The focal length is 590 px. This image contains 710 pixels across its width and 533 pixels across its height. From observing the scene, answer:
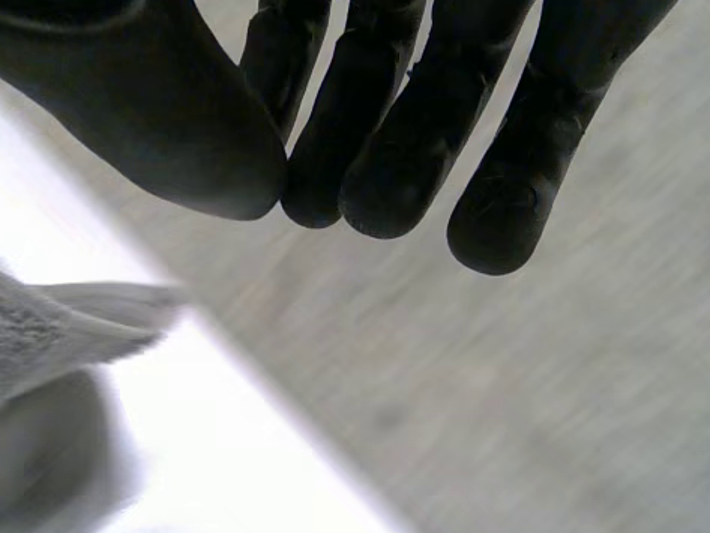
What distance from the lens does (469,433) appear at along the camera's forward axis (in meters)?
0.580

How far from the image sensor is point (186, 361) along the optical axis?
0.544 m

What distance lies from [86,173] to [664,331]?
2.226 ft

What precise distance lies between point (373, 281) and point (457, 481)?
213 millimetres

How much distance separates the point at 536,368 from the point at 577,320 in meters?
0.057

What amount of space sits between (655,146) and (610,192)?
0.054 metres

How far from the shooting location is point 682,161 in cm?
54.0

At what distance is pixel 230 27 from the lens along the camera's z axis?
2.273ft

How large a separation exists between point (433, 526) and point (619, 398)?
21.4 cm

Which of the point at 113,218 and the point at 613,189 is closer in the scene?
the point at 613,189

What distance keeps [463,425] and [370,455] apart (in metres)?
0.101

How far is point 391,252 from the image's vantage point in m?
0.616

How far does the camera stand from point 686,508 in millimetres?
522

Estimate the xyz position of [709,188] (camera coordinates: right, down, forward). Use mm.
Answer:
(304, -67, 532)

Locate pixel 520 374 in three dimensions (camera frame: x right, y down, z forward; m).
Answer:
(0.154, 0.102, 0.569)

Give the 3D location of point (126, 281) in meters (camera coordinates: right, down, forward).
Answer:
(-0.246, 0.016, 0.621)

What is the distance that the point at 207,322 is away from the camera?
2.170ft

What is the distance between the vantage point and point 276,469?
1.656ft

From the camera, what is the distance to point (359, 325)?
621 mm
